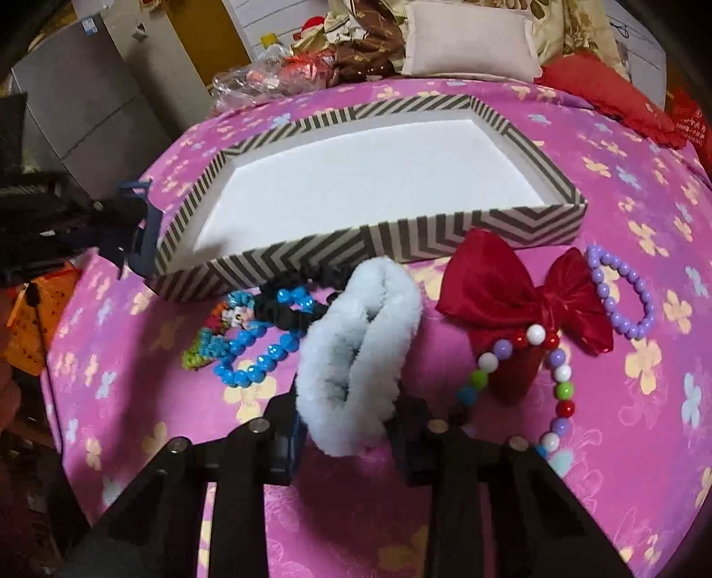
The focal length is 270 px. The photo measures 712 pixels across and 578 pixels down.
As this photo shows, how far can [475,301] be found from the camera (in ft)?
0.366

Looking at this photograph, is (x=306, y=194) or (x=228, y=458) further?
(x=306, y=194)

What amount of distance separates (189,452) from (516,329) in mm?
138

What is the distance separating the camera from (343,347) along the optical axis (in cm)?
10.3

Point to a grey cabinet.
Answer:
(84, 106)

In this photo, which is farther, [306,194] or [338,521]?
[306,194]

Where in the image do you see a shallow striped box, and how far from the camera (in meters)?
(400, 231), 0.140 meters

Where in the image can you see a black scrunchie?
(289, 306)

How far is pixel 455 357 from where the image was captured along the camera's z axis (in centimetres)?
12.7

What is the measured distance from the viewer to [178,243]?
0.223m

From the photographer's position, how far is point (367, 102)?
14.52 inches

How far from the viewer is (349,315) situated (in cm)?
10.9

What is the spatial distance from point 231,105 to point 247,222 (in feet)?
2.282

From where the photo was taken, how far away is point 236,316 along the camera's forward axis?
0.165m

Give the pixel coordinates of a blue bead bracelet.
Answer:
[262,350]

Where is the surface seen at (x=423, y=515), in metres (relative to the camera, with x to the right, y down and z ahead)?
(0.036, 0.094, 0.091)

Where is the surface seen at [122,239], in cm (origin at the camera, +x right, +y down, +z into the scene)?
(-13.8, -4.0, 12.5)

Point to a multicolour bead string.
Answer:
[559,382]

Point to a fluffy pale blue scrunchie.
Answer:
[356, 350]

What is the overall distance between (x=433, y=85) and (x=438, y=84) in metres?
0.016

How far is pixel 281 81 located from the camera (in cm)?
62.2

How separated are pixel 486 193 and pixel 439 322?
0.398ft

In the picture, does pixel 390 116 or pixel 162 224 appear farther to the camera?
pixel 162 224
